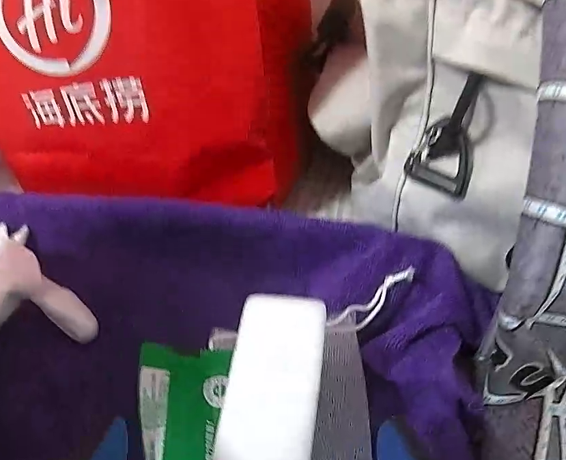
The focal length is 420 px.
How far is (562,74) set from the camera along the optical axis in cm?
11.6

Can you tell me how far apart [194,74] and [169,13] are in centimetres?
3.5

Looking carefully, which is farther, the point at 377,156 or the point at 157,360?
the point at 377,156

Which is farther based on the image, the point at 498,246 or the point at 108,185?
the point at 108,185

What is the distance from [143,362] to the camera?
0.19 meters

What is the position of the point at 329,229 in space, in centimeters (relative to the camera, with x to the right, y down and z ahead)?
(2.4, 0.0, 21.9)

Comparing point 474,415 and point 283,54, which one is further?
point 283,54

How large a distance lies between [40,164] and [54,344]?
0.14 meters

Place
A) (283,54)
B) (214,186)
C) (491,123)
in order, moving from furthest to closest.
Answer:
1. (214,186)
2. (283,54)
3. (491,123)

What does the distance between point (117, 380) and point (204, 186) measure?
4.94 inches

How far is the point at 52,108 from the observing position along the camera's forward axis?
23.2 centimetres

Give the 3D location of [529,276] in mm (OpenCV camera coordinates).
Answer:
(90, 13, 135)

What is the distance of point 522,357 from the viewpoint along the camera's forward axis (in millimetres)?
140

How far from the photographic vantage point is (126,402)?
0.603ft

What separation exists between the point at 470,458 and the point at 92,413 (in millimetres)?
177

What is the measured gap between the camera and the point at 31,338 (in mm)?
211

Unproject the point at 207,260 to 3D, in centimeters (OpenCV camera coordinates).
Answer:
(-4.3, 1.7, 23.6)

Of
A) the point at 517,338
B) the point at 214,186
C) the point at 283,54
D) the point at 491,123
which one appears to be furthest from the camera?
the point at 214,186

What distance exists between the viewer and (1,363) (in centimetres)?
19.8

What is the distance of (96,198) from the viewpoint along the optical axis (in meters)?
0.25

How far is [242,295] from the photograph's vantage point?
0.22 meters

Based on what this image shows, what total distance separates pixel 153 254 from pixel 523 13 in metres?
0.23

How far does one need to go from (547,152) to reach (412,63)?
9.0 centimetres
